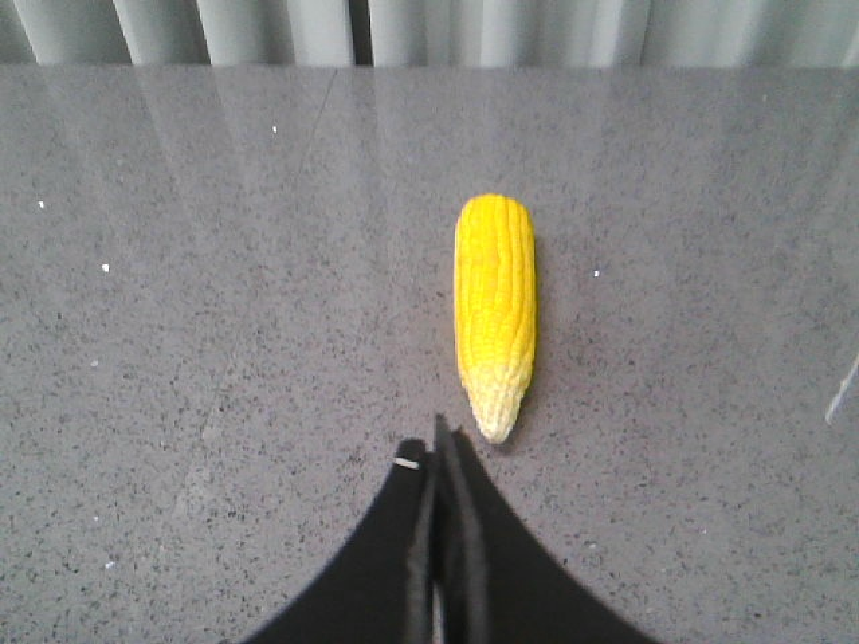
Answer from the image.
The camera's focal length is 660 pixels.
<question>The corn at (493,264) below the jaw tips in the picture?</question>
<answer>no</answer>
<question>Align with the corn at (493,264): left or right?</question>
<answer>right</answer>
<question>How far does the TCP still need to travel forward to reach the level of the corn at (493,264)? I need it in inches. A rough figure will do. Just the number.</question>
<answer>11</answer>
